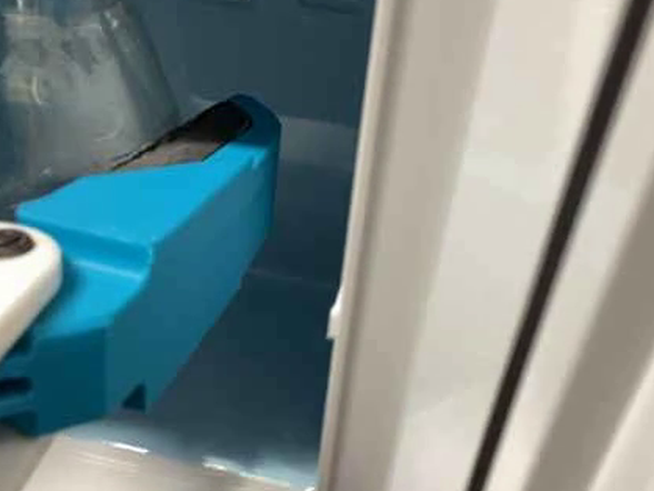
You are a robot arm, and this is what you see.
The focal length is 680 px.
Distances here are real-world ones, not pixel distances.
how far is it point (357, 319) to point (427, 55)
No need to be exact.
approx. 5 cm
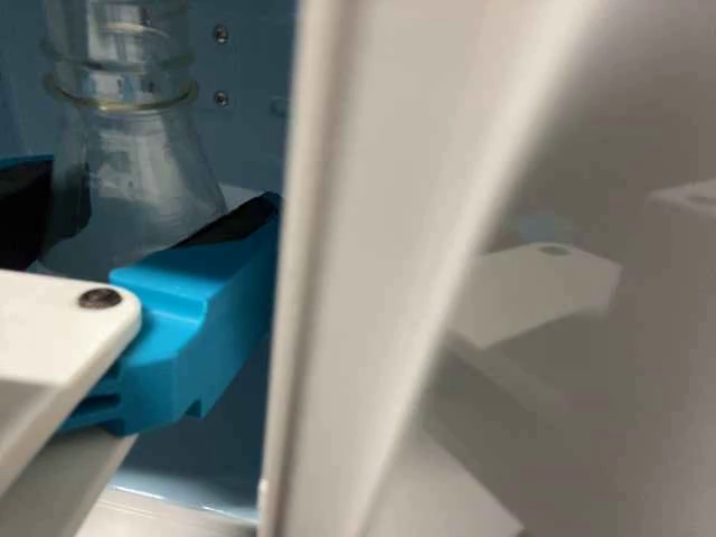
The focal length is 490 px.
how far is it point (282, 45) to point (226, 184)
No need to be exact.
approx. 8 cm
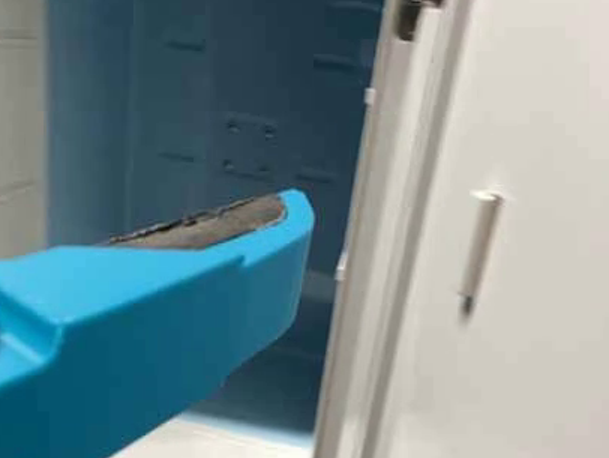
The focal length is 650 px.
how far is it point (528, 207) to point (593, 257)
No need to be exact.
approx. 3 cm
